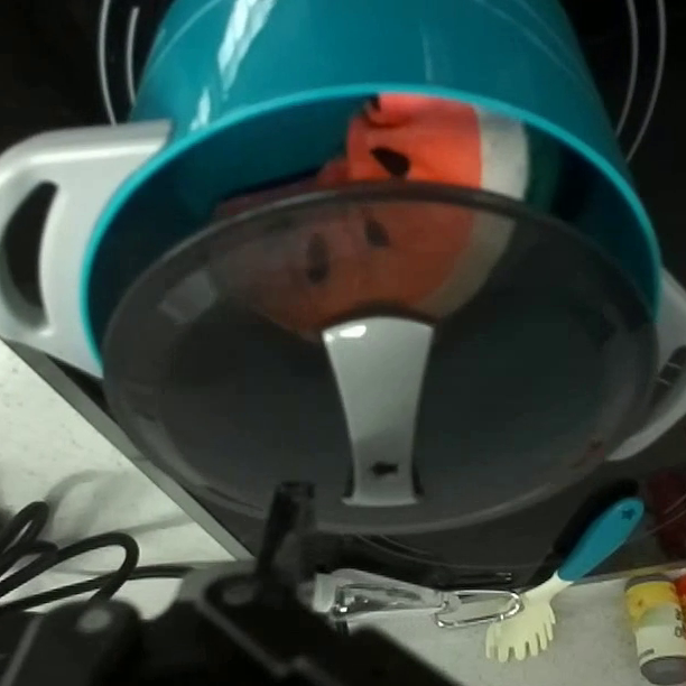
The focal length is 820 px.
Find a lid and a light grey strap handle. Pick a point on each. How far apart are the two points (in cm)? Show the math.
Lid: pixel (378, 345), depth ≈ 14.0 cm
Light grey strap handle: pixel (80, 160), depth ≈ 12.6 cm
Offset across the image ≈ 5.3 cm
Depth offset = 14.0 - 12.6 = 1.4 cm
Straight-line distance = √(offset across the image² + depth offset²) = √(5.3² + 1.4²) = 5.5 cm
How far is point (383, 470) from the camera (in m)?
0.165
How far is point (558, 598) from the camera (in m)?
0.475
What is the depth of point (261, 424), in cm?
15.8
